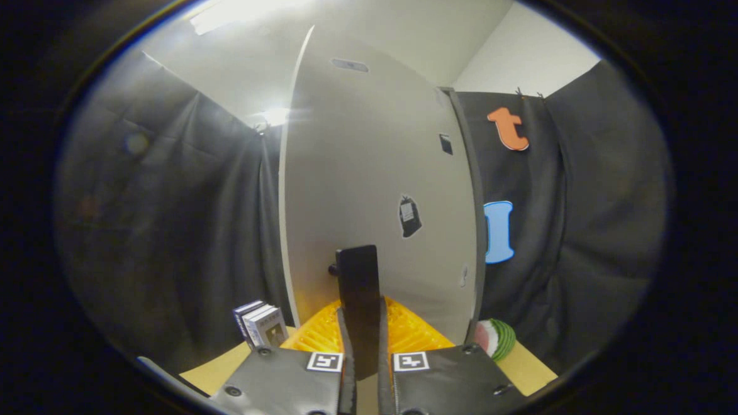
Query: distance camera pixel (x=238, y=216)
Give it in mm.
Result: 903mm
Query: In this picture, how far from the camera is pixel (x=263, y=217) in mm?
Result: 1065mm
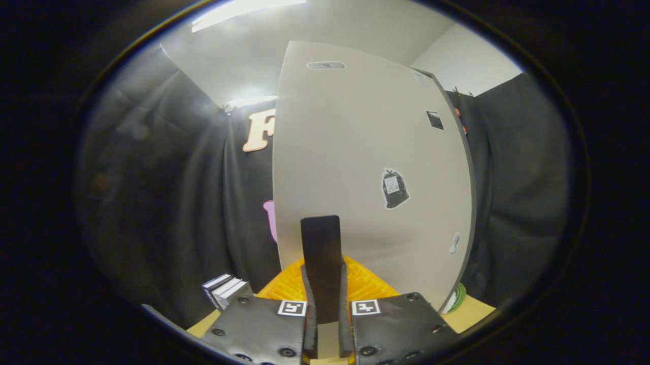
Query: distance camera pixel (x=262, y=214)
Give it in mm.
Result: 861mm
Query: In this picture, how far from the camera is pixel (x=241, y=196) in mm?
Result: 871mm
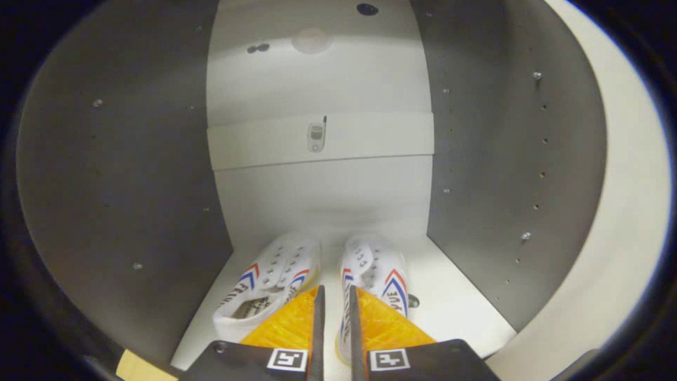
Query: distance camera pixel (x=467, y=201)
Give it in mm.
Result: 253mm
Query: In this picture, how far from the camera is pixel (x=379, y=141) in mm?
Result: 328mm
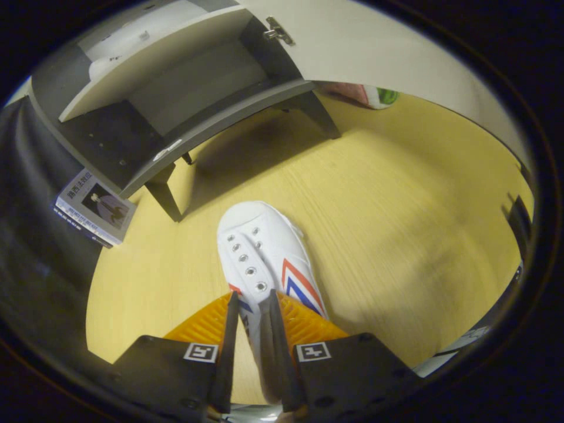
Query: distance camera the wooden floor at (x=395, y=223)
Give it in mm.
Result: 178mm
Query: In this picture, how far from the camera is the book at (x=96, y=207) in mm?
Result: 353mm
